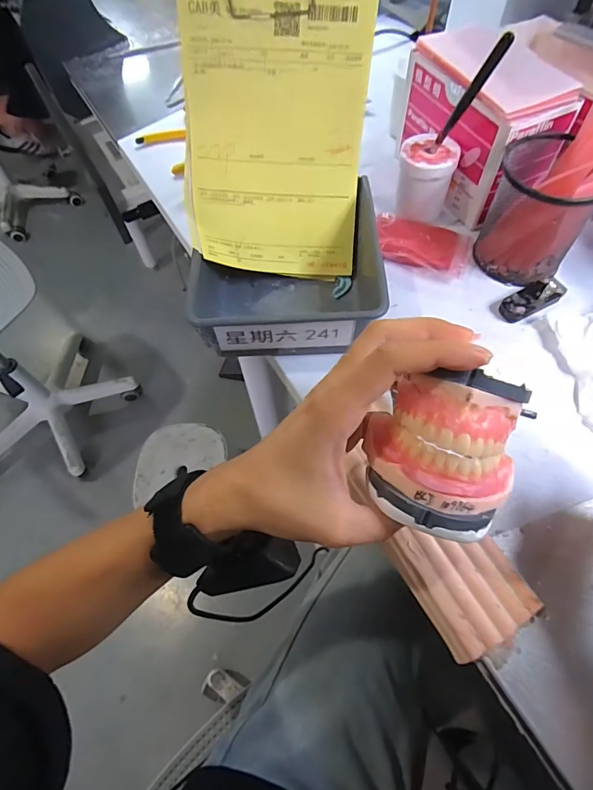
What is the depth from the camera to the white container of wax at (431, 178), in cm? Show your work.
Edge pixels: (427, 133), (427, 223)
True size parallel to the image plane ≈ 9.1 cm
Size in pixels = 223 - 133 = 90 px
Focal length ≈ 430 px
Distance = focal length × true size / size in pixels = 430 × 9.1 / 90 = 43.5 cm
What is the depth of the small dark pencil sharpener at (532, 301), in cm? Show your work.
Edge pixels: (500, 316), (562, 284)
True size parallel to the image plane ≈ 6.4 cm
Size in pixels = √((562 - 500)² + (316 - 284)²) = 70 px
Distance = focal length × true size / size in pixels = 430 × 6.4 / 70 = 39.3 cm
